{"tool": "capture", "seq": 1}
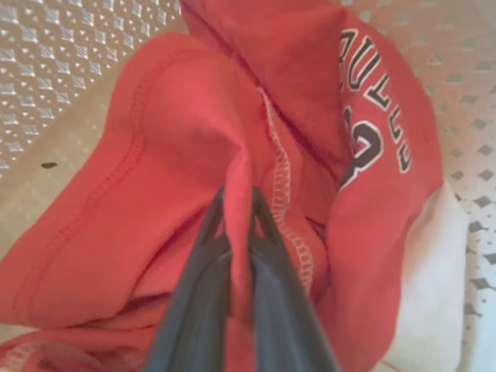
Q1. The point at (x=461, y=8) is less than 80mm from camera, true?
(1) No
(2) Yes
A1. 1

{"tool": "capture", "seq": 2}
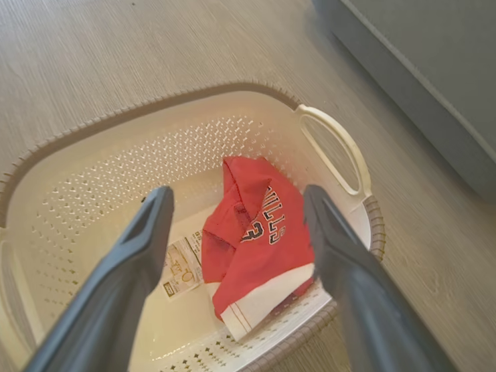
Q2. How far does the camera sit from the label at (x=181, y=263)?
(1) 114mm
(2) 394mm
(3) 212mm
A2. 2

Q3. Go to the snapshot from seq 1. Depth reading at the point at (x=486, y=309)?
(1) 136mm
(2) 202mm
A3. 1

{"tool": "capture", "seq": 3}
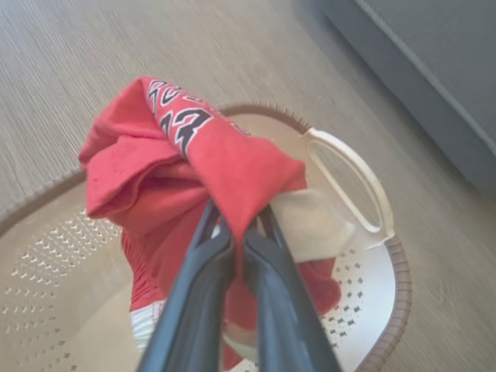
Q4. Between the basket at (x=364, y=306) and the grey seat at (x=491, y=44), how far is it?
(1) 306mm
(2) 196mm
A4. 1

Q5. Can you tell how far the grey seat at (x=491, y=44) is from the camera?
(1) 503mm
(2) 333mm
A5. 2

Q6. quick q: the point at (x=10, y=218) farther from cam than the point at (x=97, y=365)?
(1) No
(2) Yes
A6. 1

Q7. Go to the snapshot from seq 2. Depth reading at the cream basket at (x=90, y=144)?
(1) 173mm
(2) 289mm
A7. 2

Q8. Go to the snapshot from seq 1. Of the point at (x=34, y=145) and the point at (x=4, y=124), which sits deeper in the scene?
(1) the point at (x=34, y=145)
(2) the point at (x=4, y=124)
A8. 1

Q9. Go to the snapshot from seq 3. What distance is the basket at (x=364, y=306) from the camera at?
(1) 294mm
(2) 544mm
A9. 1

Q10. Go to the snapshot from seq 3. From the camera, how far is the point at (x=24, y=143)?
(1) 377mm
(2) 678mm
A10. 1

